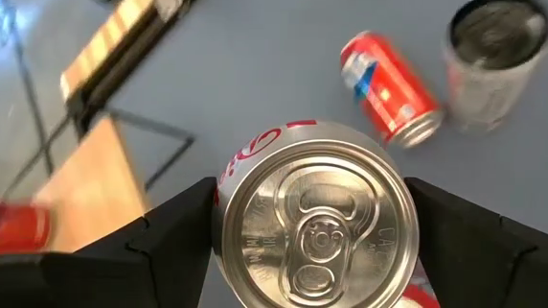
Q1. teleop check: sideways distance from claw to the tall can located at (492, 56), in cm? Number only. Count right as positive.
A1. +11.6

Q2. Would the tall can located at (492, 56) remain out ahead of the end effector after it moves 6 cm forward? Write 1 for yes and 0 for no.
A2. 1

